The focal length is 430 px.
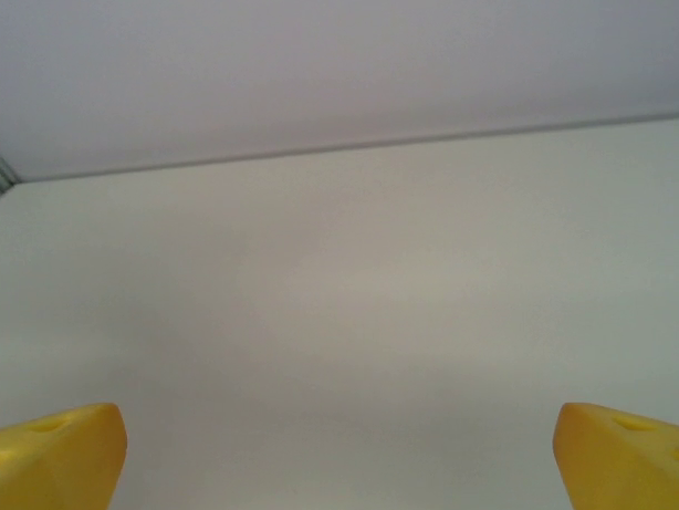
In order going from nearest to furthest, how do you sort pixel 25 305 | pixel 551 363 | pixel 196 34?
pixel 551 363, pixel 25 305, pixel 196 34

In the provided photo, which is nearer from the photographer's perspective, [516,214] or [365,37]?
[516,214]

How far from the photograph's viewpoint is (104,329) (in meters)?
0.44

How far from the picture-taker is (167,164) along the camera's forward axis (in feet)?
2.43

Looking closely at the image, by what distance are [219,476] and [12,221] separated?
0.60m

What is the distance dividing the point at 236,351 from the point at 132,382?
0.322ft

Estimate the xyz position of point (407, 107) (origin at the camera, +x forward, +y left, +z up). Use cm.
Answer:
(61.2, -9.6, 20.9)

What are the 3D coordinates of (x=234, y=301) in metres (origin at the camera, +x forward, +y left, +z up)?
(0.436, 0.105, -0.047)

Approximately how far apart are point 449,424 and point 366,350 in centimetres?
9.0

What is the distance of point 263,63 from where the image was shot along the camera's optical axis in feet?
1.97

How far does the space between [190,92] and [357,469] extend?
58.2 cm

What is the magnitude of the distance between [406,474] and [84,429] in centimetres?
25.0

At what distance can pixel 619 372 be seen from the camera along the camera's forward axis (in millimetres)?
304

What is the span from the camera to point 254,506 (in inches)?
11.30

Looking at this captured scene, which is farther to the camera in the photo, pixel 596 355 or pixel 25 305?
pixel 25 305

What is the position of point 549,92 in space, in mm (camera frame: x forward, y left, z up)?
(563, -275, 213)

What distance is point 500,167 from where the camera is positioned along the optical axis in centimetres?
51.2

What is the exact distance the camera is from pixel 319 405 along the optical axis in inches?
13.09

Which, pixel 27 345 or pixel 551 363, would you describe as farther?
pixel 27 345

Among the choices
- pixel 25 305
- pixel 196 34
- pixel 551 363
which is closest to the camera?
pixel 551 363

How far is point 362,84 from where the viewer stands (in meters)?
0.60

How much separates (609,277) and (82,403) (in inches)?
18.61

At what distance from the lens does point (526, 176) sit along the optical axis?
1.605 feet
